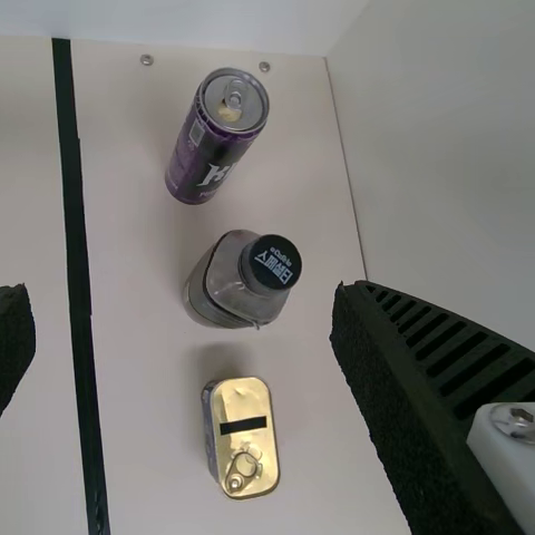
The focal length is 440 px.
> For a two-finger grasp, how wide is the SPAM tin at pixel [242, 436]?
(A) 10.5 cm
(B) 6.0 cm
B
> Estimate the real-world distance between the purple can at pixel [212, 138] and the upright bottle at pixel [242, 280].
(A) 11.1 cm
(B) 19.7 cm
A
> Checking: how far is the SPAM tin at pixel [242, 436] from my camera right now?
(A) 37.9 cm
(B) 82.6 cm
A
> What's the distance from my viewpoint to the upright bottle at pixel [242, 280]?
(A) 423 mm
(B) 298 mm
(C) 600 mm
B
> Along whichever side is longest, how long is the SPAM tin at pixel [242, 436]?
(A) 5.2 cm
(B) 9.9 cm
B
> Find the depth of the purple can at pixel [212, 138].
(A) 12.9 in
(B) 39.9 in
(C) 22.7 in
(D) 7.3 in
A
